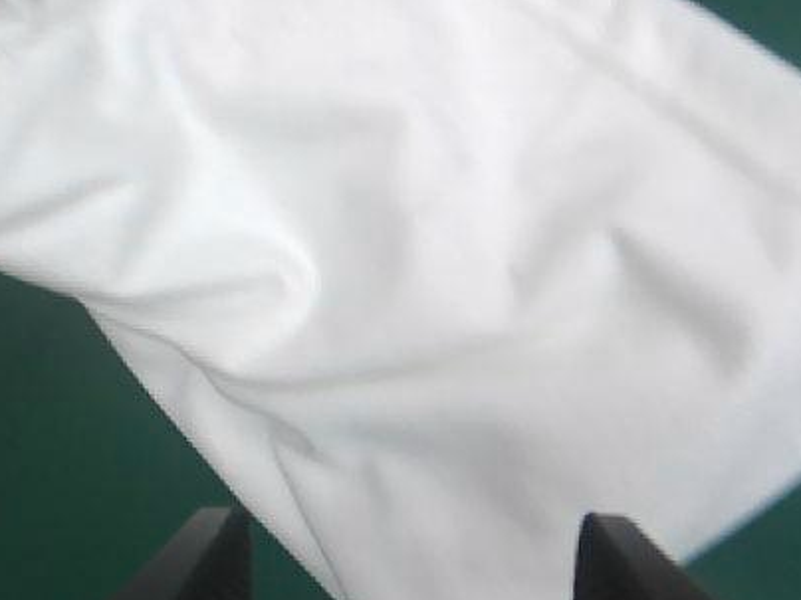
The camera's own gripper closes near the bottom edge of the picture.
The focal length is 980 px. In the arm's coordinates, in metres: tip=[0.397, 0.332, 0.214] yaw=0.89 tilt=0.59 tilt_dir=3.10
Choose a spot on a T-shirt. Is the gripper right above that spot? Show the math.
T-shirt: pixel (423, 274)
Where the gripper would land: (593, 511)
Error right in the picture ≈ -0.043 m
Error up in the picture ≈ 0.059 m
Picture right, in the arm's axes = (cos(yaw), sin(yaw)) = (cos(0.89), sin(0.89)) = (0.629, 0.777)
Picture up, in the arm's axes = (-sin(yaw), cos(yaw)) = (-0.777, 0.629)
Move = error right × picture right + error up × picture up = -0.043 × (0.629, 0.777) + 0.059 × (-0.777, 0.629) = (-0.073, 0.004) m
New position = tip + move = (0.397, 0.332) + (-0.073, 0.004) = (0.324, 0.336) m
Length of the move = √((-0.073)² + 0.004²) = 0.073 m
Lined up (within 0.02 m)? 0.073 ≥ 0.02, so no
